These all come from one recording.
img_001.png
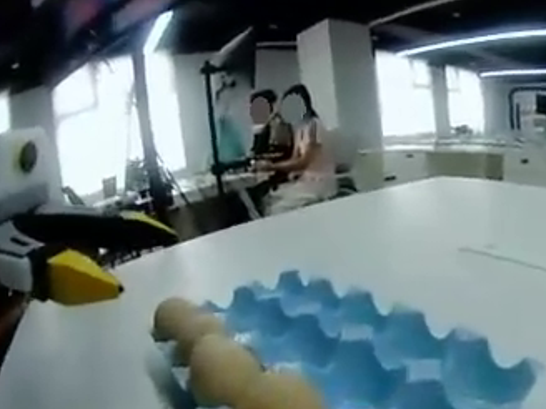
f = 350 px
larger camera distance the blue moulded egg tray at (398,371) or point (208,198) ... Point (208,198)
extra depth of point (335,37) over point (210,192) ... 196 cm
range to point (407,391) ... 14 cm
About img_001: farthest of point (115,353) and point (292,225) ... Point (292,225)
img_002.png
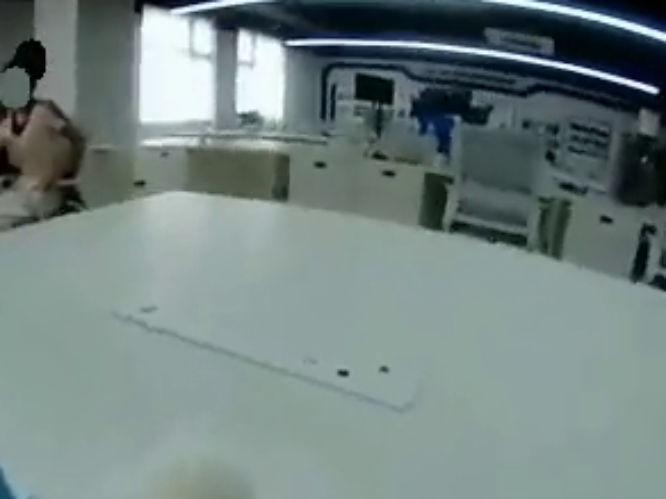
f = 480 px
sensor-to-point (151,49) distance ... 496 cm
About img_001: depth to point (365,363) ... 17 cm
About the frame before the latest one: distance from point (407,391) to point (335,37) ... 459 cm
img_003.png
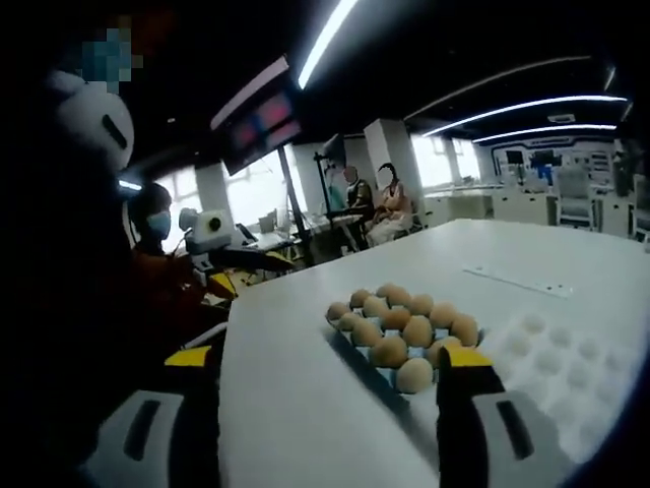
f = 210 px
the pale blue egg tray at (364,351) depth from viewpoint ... 25 cm
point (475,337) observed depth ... 20 cm
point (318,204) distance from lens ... 471 cm
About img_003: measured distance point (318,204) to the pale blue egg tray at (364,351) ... 462 cm
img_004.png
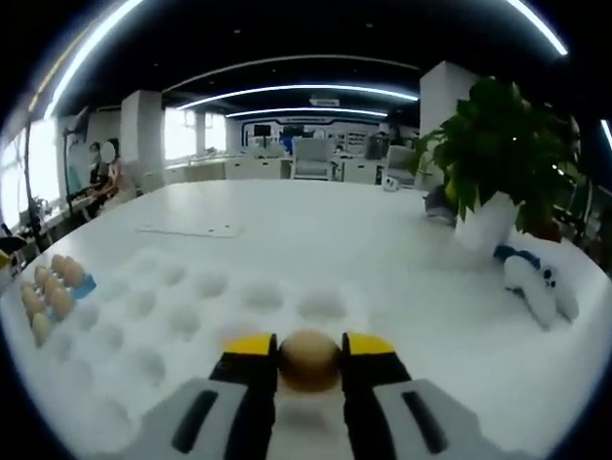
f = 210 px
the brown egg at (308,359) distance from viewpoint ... 9 cm
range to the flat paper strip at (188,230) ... 37 cm
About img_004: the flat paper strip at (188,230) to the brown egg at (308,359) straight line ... 37 cm
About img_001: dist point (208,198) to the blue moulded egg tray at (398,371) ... 215 cm
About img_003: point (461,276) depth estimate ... 43 cm
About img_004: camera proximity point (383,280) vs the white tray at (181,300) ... The white tray at (181,300)
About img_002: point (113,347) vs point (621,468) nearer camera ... Point (621,468)
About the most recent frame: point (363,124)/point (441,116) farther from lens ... Point (363,124)
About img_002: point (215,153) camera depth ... 318 cm
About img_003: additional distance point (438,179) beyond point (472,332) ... 479 cm
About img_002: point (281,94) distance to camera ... 676 cm
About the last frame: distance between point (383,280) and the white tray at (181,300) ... 22 cm
